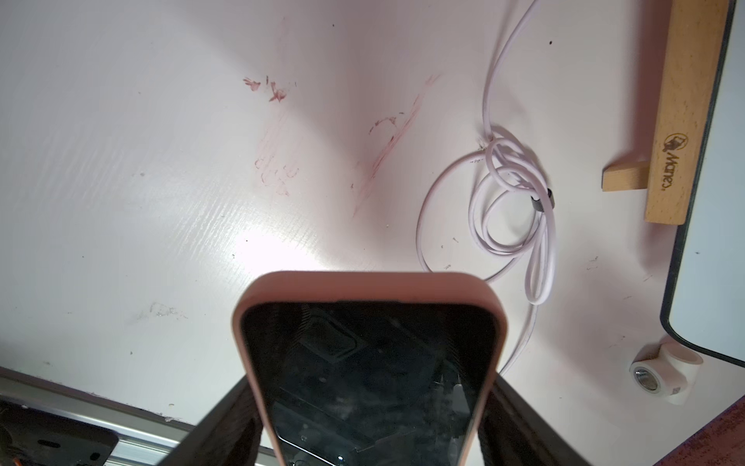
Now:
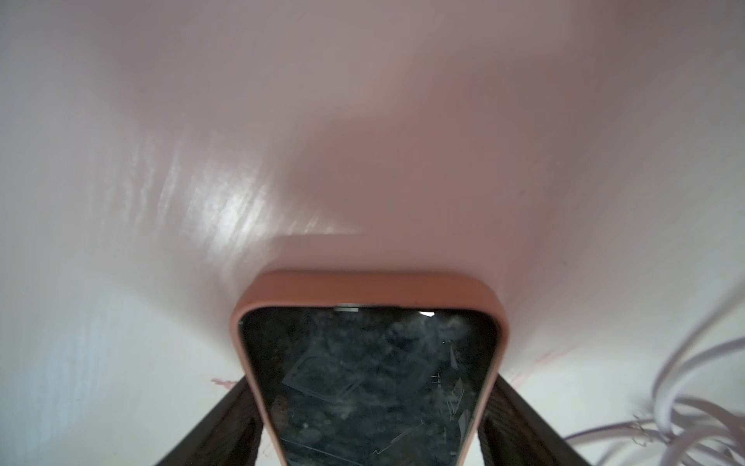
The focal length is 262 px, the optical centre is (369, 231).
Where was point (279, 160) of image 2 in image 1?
out of view
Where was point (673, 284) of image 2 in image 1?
[475, 33]
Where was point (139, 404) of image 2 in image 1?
[182, 106]
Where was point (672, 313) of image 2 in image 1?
[479, 55]
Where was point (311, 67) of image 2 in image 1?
out of view
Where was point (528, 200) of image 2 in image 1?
out of view
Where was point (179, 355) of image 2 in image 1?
[228, 52]
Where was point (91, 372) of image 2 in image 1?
[160, 62]
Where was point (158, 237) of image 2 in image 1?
out of view
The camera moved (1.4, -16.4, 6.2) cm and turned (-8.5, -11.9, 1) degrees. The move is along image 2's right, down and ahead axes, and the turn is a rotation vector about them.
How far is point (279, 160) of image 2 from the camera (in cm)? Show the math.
Same point in image 1: out of view, so can't triangulate
Estimated depth ≈ 6.0 cm
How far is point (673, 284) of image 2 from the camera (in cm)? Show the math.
Same point in image 1: (475, 33)
Lens distortion: small, but non-square pixels can throw off triangulation
Estimated depth ≈ 7.6 cm
